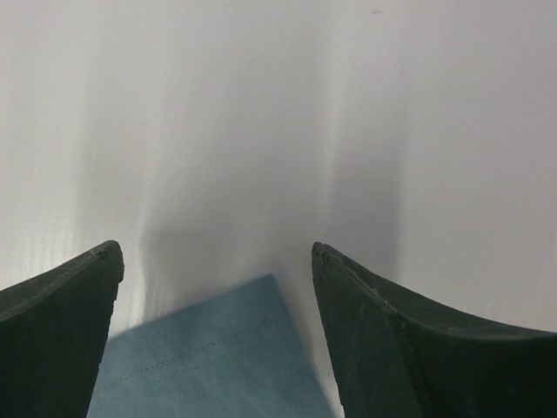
[request] Measure the sideways offset of the cloth at x=212, y=361 from the jaws. I need it in millimeters. No need to be exact.
[reply] left: 2 millimetres
